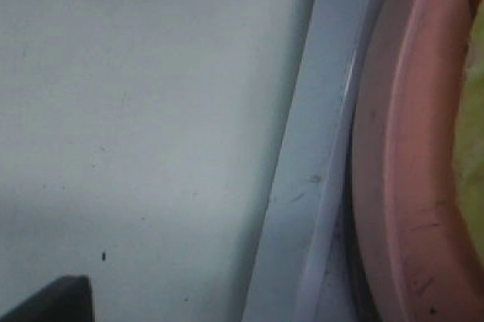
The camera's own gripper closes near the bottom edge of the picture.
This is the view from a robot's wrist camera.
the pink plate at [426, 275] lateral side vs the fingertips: Right
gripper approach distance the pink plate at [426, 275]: 6 centimetres
